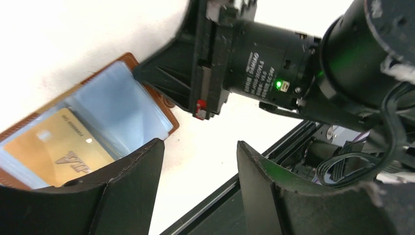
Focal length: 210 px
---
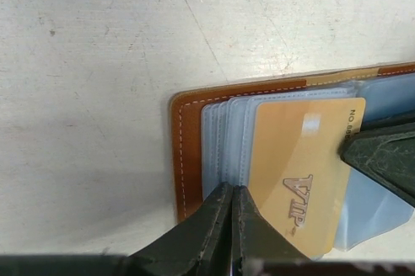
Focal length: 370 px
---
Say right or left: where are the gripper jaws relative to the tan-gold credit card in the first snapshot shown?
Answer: right
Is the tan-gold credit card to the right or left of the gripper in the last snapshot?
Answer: right
